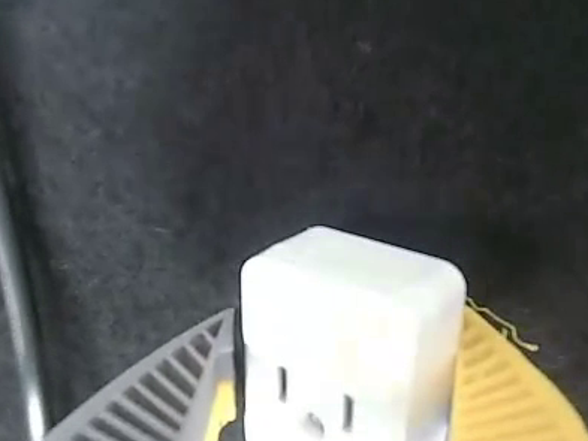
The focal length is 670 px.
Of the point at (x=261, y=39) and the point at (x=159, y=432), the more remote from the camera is the point at (x=261, y=39).
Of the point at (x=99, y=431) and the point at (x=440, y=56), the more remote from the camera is the point at (x=440, y=56).
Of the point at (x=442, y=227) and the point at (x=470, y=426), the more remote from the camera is the point at (x=442, y=227).
